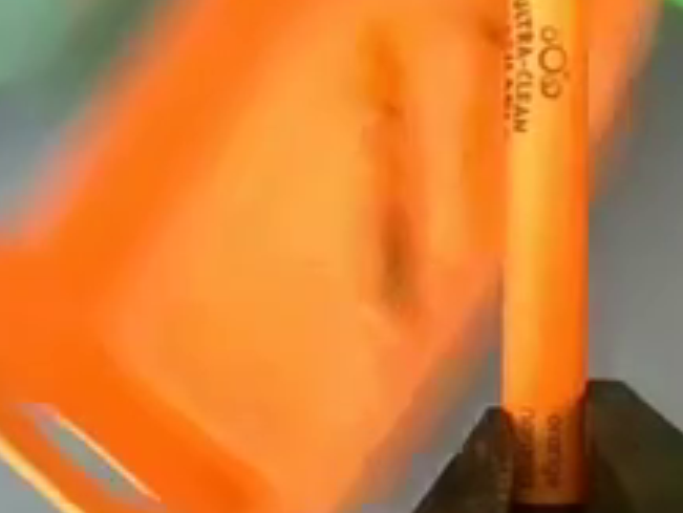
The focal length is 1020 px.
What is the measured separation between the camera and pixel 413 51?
0.822 ft

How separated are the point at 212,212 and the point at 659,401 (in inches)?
4.64

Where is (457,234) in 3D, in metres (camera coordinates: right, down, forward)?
(0.027, -0.005, 0.236)

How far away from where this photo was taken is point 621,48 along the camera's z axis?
180 mm

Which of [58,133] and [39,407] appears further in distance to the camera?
[58,133]

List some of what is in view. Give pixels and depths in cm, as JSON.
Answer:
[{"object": "orange bin", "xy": [228, 297], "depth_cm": 25.4}, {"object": "orange crayon", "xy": [539, 77], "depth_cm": 9.2}]

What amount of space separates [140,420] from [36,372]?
0.088 ft

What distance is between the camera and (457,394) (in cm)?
23.1

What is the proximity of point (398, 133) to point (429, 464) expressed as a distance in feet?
0.26

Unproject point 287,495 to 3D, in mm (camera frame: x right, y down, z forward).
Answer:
(-12, 55, 234)

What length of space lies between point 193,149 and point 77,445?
7.6 centimetres

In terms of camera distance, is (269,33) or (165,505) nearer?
(165,505)

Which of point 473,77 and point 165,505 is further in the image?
point 473,77

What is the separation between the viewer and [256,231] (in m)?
0.26

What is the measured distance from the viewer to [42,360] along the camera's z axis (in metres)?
0.23

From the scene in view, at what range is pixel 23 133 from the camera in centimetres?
29.7

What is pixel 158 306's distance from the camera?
0.26 m

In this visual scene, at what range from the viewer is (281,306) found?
0.818 ft
